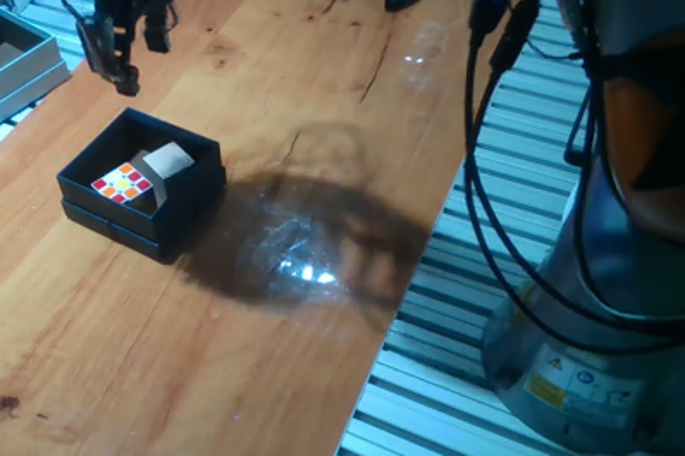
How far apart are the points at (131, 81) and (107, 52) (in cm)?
5.9
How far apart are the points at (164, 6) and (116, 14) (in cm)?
8.9
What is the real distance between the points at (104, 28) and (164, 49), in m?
0.135
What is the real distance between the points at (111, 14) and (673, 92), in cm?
47.9
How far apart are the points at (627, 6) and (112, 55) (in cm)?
44.9
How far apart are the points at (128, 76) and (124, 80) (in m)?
0.005
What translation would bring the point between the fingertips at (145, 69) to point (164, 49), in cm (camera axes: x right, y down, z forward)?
1.8, -2.6, 1.8
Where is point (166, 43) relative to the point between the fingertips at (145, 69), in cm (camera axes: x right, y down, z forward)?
2.1, -3.0, 1.2
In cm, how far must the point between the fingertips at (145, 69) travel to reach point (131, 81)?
4.7
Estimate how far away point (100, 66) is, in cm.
75.8
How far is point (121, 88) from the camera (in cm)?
79.7
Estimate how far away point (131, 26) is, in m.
0.757
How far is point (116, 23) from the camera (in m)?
0.753
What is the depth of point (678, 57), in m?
0.456
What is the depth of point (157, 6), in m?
0.793
